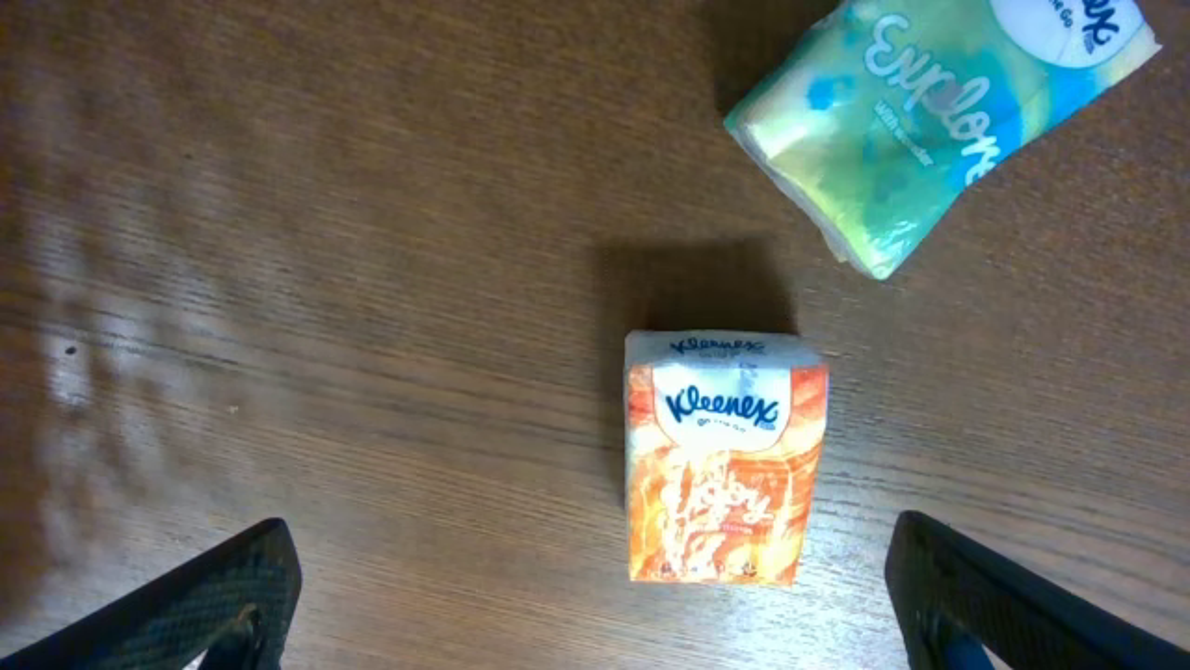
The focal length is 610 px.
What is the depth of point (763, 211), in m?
0.167
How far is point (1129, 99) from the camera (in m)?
0.154
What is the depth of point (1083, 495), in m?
0.199
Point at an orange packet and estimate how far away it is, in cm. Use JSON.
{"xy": [726, 388], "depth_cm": 15.5}
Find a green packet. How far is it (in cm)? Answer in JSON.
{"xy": [919, 86], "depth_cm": 12.7}
